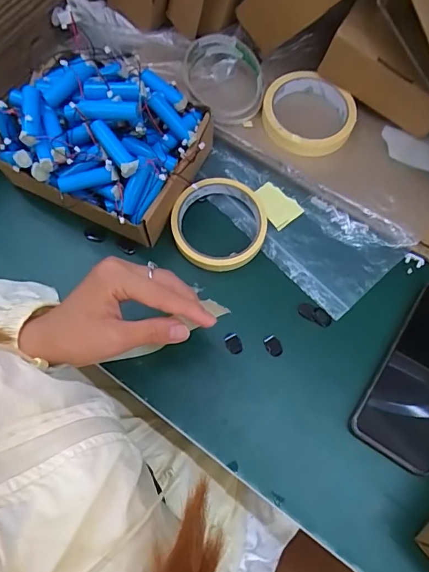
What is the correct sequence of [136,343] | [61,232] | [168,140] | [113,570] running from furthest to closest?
[61,232] → [168,140] → [136,343] → [113,570]

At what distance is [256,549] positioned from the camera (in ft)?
1.649

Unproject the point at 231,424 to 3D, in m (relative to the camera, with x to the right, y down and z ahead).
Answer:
(0.015, 0.123, 0.378)

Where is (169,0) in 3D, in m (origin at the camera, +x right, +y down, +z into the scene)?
(-0.046, -0.296, 0.465)

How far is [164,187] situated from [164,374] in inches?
6.53

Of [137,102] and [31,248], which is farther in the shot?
[31,248]

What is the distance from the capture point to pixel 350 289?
41.1cm

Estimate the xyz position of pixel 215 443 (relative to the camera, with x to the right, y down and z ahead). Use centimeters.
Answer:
(0.1, 13.6, 37.2)

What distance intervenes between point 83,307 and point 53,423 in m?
0.092

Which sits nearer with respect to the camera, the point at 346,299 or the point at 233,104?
the point at 346,299

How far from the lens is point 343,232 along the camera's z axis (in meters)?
0.438

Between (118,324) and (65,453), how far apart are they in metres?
0.102

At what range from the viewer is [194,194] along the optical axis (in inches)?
17.22

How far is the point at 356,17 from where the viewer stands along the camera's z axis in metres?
0.414

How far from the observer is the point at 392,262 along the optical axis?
0.418 meters

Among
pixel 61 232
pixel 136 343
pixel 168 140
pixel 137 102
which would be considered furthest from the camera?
pixel 61 232

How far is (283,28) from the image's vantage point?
1.420 ft

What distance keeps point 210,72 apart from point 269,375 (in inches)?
12.60

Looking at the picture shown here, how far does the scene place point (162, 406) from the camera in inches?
15.12

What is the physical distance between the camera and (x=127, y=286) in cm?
29.4

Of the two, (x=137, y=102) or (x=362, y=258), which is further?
(x=362, y=258)

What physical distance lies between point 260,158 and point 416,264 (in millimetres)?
192

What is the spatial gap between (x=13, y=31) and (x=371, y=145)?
36.6 centimetres
